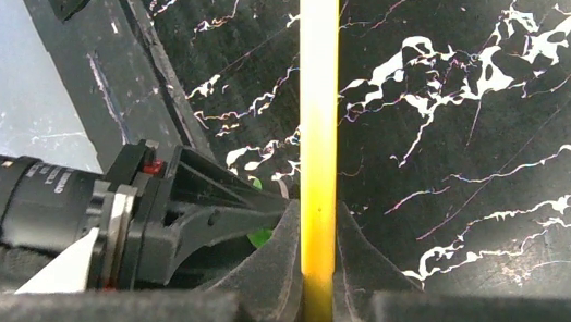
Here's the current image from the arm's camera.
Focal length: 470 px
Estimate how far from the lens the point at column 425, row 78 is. 0.309 m
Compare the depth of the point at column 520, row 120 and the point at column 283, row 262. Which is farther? the point at column 520, row 120
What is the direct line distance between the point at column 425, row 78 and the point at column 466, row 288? 0.151 m
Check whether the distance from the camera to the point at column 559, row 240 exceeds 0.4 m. no
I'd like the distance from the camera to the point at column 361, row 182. 0.352 m
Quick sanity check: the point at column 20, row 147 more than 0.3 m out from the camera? yes
